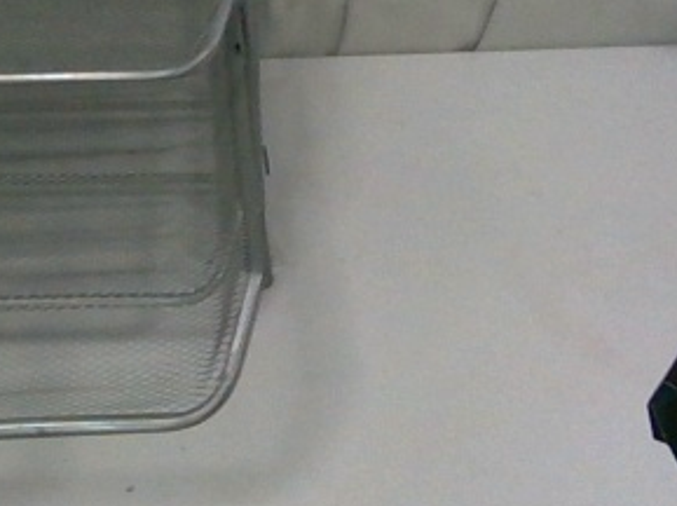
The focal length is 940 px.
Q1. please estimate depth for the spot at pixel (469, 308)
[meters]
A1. Approximately 0.528 m.

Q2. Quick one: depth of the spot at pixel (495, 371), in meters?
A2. Approximately 0.491 m.

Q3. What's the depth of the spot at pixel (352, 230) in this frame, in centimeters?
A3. Approximately 57.6 cm.

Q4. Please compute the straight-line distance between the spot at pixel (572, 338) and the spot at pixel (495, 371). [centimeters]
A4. Approximately 5.2 cm.

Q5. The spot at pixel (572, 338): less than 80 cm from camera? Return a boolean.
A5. True

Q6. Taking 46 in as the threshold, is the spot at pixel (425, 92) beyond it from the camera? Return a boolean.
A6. False

